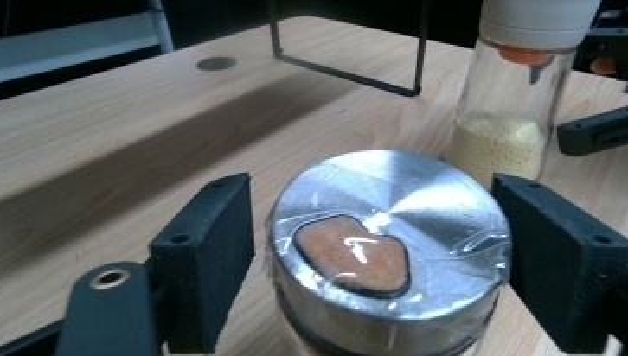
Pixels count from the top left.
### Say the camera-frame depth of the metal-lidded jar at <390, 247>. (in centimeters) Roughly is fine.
8 cm

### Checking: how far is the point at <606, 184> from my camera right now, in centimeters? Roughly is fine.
26 cm

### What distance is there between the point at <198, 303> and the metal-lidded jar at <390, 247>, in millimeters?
39 mm

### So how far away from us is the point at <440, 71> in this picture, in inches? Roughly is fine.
18 in

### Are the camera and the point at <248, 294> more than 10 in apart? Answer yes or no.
no

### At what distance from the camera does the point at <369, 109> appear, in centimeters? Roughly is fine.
36 cm

